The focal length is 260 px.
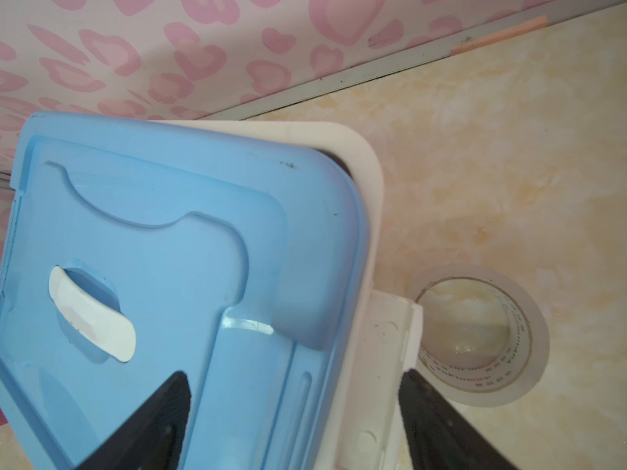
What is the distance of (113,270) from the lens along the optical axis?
153 mm

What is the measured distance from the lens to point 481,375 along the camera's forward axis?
22.9 cm

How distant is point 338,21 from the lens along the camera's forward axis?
27.3cm

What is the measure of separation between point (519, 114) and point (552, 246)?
0.11 metres

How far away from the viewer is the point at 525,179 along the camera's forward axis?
24.7cm

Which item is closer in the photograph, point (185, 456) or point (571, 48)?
point (185, 456)

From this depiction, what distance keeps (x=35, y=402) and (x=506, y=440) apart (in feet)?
1.25

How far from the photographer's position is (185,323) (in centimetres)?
12.6

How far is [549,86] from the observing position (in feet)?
0.81

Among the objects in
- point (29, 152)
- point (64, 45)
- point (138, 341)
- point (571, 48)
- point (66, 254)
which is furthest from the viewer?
point (64, 45)

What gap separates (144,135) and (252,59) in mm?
222

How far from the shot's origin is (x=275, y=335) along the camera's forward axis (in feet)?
0.35

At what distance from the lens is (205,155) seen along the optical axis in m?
0.13

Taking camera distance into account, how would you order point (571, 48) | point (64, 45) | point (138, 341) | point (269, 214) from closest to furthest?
1. point (269, 214)
2. point (138, 341)
3. point (571, 48)
4. point (64, 45)

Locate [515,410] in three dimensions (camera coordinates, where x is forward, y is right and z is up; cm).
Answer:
(23.4, 16.7, -13.8)

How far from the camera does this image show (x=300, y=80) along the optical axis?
1.149 feet

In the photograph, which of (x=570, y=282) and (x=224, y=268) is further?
(x=570, y=282)

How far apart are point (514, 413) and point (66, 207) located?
391 mm

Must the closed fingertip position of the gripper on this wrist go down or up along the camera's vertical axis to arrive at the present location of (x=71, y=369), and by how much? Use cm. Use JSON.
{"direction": "down", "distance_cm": 3.5}

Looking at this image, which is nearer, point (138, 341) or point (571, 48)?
point (138, 341)

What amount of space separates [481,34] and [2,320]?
533 mm

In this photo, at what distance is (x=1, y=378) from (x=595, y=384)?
48.3cm

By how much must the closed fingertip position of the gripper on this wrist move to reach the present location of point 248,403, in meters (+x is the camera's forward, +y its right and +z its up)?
(0.017, -0.019, -0.017)

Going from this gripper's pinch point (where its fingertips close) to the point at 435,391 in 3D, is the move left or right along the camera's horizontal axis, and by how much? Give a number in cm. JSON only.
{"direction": "right", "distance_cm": 4.6}

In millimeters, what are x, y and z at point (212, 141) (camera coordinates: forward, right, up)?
(127, -51, 44)

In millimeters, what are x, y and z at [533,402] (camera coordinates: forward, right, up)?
(231, 179, -129)

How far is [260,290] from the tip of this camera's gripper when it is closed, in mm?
37
